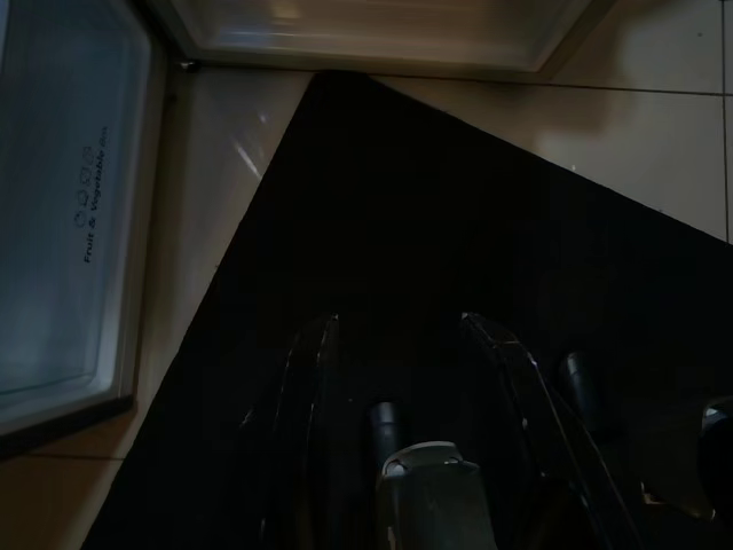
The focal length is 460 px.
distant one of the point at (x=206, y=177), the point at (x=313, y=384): point at (x=206, y=177)
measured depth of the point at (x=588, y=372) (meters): 0.61
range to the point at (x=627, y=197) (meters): 0.66
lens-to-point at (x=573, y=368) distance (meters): 0.61
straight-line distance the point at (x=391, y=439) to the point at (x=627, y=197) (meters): 0.48
